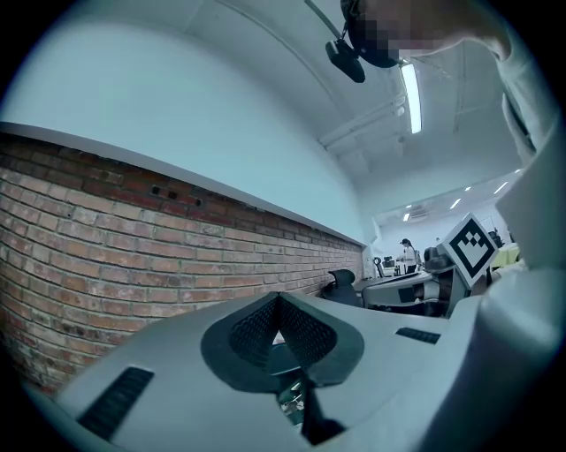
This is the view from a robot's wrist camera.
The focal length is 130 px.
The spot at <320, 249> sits 129.7cm from the camera.
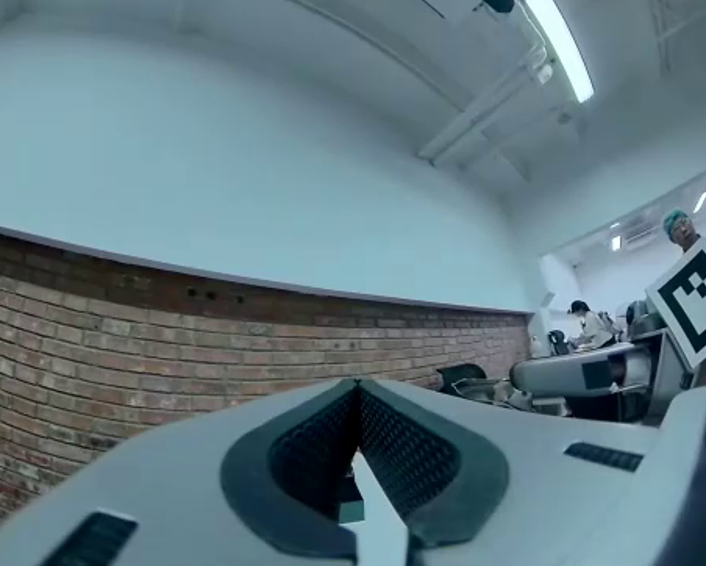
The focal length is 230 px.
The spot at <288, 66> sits 137.4cm from the camera.
